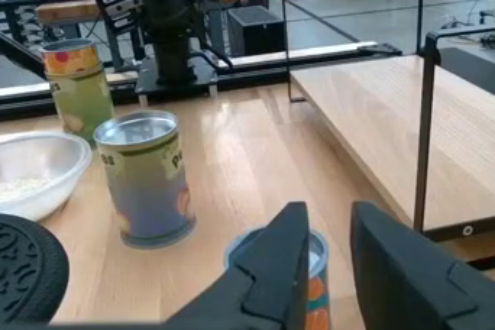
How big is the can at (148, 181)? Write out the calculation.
Physical size ~ 11.3 cm
Endpoints: (132, 114), (164, 245)
Size in the image = sqrt((164 - 132)**2 + (245 - 114)**2) = 135 px
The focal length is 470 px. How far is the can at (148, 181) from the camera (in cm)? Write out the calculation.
Depth = focal length * physical size / size in the image = 470 * 11.3 / 135 = 39.3 cm
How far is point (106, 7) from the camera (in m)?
0.539
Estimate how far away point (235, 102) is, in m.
0.706
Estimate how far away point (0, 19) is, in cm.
234.4
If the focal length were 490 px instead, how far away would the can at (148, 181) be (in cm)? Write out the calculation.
Depth = focal length * physical size / size in the image = 490 * 11.3 / 135 = 41.0 cm
